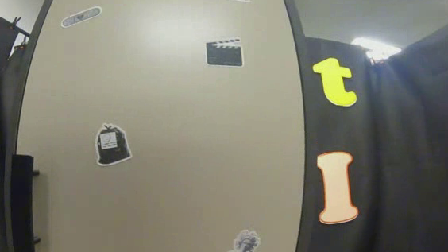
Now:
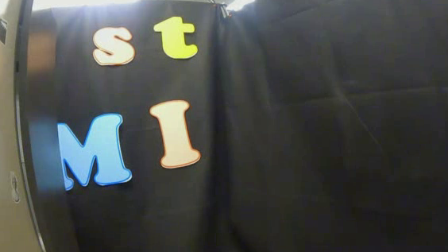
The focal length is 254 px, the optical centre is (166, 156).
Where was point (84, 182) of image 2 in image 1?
hidden
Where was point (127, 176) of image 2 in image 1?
hidden
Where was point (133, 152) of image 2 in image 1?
hidden
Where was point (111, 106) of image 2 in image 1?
hidden
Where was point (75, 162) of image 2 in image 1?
hidden
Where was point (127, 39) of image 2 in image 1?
hidden
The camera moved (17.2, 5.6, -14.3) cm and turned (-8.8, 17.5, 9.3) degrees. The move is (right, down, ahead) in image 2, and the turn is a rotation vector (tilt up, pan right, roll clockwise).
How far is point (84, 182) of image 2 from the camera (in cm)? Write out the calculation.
Same point in image 1: hidden, so can't triangulate
Depth ≈ 93.6 cm
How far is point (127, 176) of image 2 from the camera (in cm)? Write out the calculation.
Same point in image 1: hidden, so can't triangulate
Depth ≈ 97.6 cm
